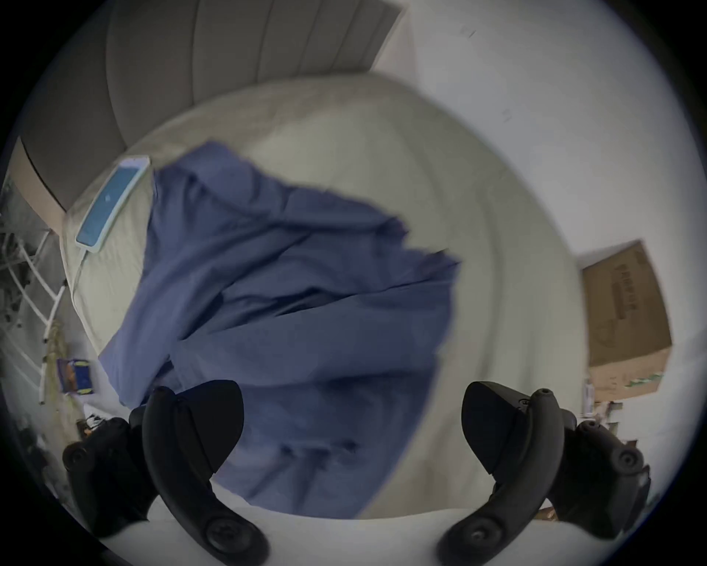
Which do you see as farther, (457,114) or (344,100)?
(457,114)

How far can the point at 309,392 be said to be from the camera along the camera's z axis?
15.8cm

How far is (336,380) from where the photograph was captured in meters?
0.17

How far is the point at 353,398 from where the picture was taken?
170 millimetres

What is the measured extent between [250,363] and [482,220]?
41.9cm

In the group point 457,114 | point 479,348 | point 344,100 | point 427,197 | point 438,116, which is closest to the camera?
point 479,348

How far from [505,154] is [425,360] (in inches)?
37.86

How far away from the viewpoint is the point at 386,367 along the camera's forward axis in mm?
186

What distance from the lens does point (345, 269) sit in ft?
0.67

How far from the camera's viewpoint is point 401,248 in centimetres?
23.8

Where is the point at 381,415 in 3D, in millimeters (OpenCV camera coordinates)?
(26, 125, 172)

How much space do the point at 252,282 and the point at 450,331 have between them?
0.22 m

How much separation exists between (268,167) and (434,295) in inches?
9.94

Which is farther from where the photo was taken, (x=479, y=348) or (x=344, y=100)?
(x=344, y=100)

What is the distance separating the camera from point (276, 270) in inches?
7.18

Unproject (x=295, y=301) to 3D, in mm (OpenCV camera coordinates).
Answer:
(-53, 16, 184)

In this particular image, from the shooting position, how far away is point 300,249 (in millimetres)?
197

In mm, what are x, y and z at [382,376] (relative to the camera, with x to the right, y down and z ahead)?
(28, 89, 187)

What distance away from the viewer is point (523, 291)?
323mm

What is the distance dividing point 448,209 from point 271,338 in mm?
310

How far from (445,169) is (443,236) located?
182 millimetres

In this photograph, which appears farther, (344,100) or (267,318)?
(344,100)

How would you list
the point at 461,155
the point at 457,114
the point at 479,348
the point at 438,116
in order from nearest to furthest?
the point at 479,348 < the point at 461,155 < the point at 438,116 < the point at 457,114
